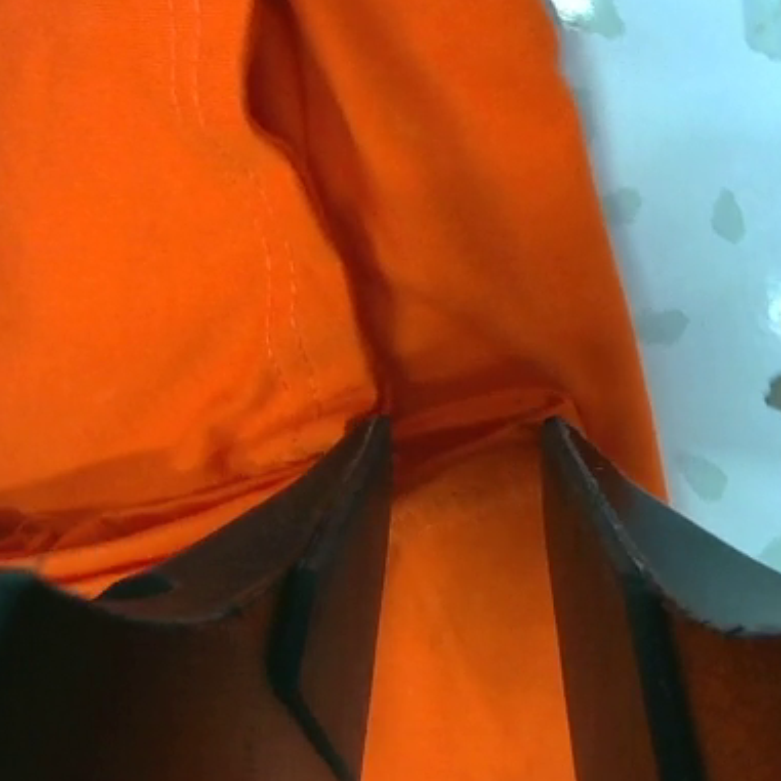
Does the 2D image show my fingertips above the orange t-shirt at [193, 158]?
no
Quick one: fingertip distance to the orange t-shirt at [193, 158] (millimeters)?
70
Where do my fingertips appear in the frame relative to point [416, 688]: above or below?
above
